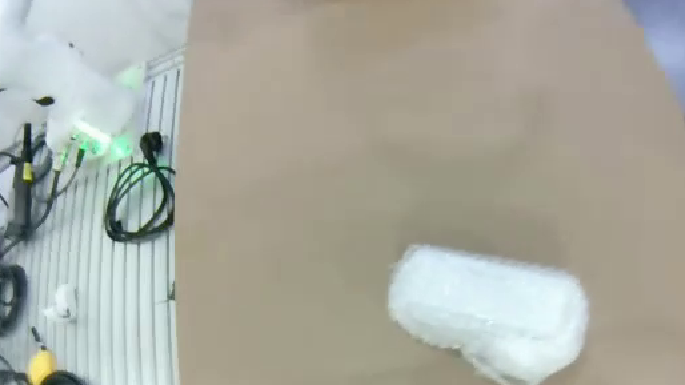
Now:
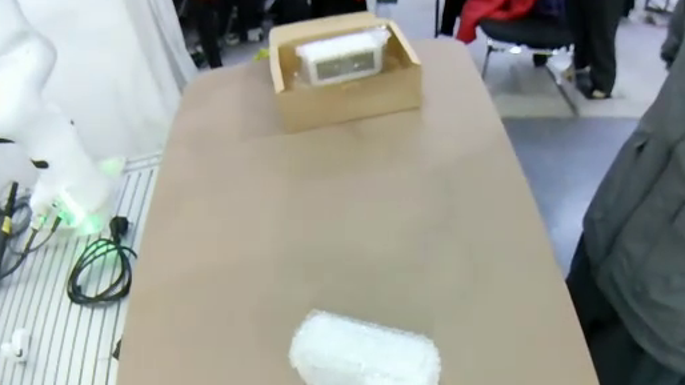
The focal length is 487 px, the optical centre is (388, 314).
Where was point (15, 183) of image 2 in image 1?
[27, 124]
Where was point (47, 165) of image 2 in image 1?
[52, 101]
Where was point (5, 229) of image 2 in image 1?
[27, 177]
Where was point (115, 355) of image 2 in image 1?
[172, 297]
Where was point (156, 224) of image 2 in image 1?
[190, 141]
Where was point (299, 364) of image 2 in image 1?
[400, 317]
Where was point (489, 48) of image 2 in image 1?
out of view
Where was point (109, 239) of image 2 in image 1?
[143, 161]
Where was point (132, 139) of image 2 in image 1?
[157, 35]
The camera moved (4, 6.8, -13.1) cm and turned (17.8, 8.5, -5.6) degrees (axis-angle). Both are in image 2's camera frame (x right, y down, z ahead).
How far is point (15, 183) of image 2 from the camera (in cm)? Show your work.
Same point in image 1: (27, 124)
Lens distortion: too large to triangulate
Depth by eye ≈ 87.6 cm
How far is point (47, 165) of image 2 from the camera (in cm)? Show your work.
Same point in image 1: (52, 101)
Lens distortion: too large to triangulate
Depth by eye ≈ 76.4 cm
